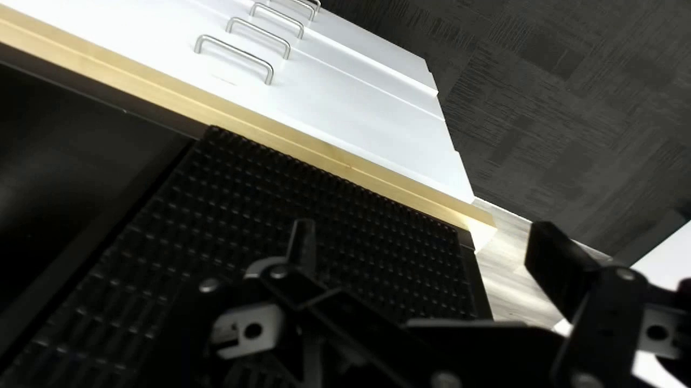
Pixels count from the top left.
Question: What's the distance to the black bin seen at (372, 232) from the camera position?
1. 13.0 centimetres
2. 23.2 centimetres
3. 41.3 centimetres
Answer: 3

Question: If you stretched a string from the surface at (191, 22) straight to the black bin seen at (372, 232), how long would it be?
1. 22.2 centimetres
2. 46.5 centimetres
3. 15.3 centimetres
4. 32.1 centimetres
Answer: 2

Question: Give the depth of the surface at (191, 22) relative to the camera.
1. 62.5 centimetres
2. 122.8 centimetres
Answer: 1

